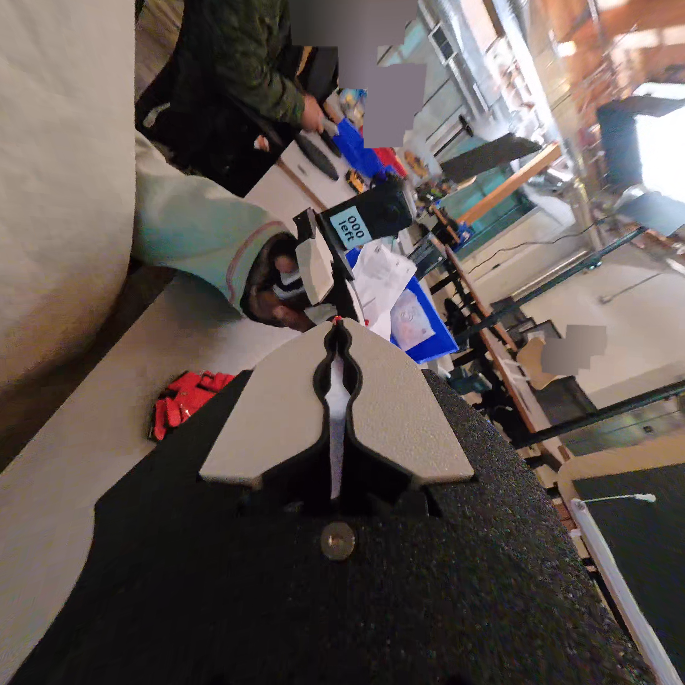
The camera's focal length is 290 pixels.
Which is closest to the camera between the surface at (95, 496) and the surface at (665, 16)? surface at (95, 496)
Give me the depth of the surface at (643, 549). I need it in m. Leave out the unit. 0.383
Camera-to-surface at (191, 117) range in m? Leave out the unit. 0.856
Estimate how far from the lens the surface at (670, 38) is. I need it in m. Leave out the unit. 2.487
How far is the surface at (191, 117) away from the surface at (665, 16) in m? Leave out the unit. 4.225
